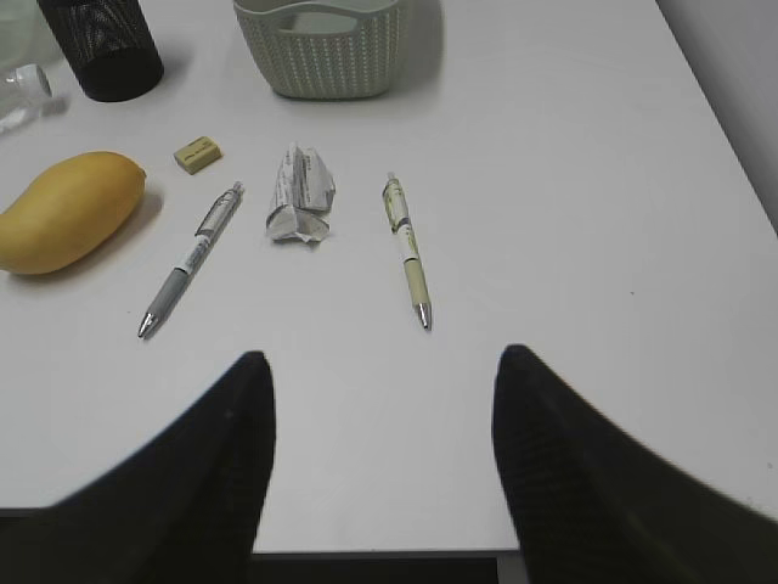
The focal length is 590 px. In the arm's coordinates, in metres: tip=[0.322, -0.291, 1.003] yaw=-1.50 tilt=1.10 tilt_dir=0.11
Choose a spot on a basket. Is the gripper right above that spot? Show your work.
Basket: at (333, 49)
Where the gripper would land: below the picture
Gap right in the picture ≈ -0.048 m
Gap up in the picture ≈ 0.387 m
Picture right, in the arm's axes = (cos(yaw), sin(yaw)) = (cos(-1.50), sin(-1.50)) = (0.071, -0.997)
Picture up, in the arm's axes = (-sin(yaw), cos(yaw)) = (0.997, 0.071)
Move = gap right × picture right + gap up × picture up = -0.048 × (0.071, -0.997) + 0.387 × (0.997, 0.071) = (0.382, 0.075) m
Goal = tip + move = (0.322, -0.291) + (0.382, 0.075) = (0.704, -0.216) m
Length of the move = √(0.382² + 0.075²) = 0.389 m
Lined up (within 0.02 m)? 0.389 ≥ 0.02, so no
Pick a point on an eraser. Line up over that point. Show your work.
Eraser: at (201, 152)
Where the gripper would land: below the picture
Gap right in the picture ≈ -0.162 m
Gap up in the picture ≈ 0.328 m
Picture right, in the arm's axes = (cos(yaw), sin(yaw)) = (cos(-1.50), sin(-1.50)) = (0.071, -0.997)
Picture up, in the arm's axes = (-sin(yaw), cos(yaw)) = (0.997, 0.071)
Move = gap right × picture right + gap up × picture up = -0.162 × (0.071, -0.997) + 0.328 × (0.997, 0.071) = (0.316, 0.185) m
Goal = tip + move = (0.322, -0.291) + (0.316, 0.185) = (0.638, -0.106) m
Length of the move = √(0.316² + 0.185²) = 0.366 m
Lined up before moving (within 0.02 m)? 0.366 ≥ 0.02, so no
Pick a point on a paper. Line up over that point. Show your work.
Paper: at (304, 194)
Where the gripper would land: below the picture
Gap right in the picture ≈ -0.071 m
Gap up in the picture ≈ 0.265 m
Picture right, in the arm's axes = (cos(yaw), sin(yaw)) = (cos(-1.50), sin(-1.50)) = (0.071, -0.997)
Picture up, in the arm's axes = (-sin(yaw), cos(yaw)) = (0.997, 0.071)
Move = gap right × picture right + gap up × picture up = -0.071 × (0.071, -0.997) + 0.265 × (0.997, 0.071) = (0.259, 0.090) m
Goal = tip + move = (0.322, -0.291) + (0.259, 0.090) = (0.581, -0.201) m
Length of the move = √(0.259² + 0.090²) = 0.274 m
Lined up before moving (within 0.02 m)? 0.274 ≥ 0.02, so no
